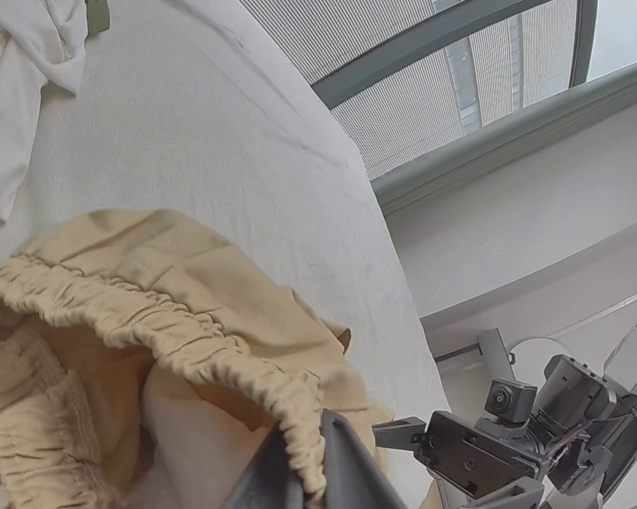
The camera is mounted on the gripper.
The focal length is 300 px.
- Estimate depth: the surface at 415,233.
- 2.09 meters.
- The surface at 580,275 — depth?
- 2.02 meters.
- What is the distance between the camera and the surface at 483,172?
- 1.92 meters.
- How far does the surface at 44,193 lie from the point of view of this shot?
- 0.15 meters.
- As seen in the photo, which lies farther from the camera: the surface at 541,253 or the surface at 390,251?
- The surface at 541,253.
